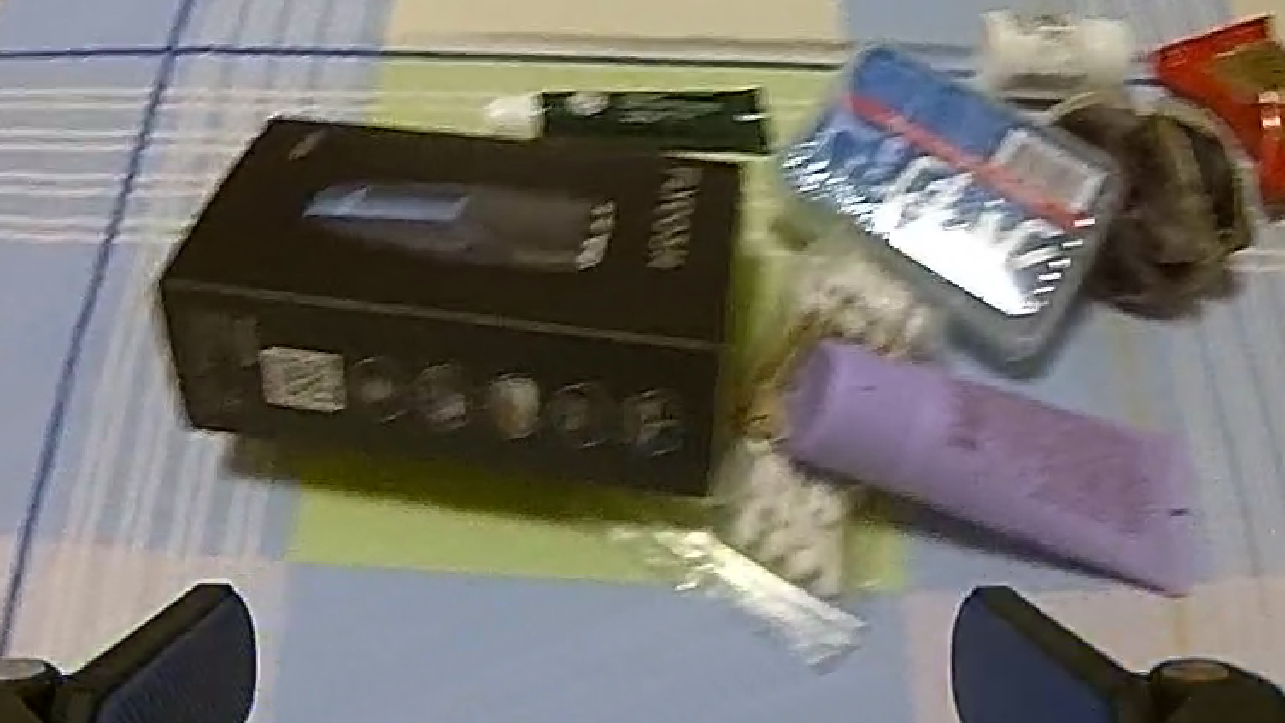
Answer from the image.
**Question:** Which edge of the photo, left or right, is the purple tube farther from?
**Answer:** left

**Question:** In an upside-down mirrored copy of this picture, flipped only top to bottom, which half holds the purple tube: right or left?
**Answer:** right

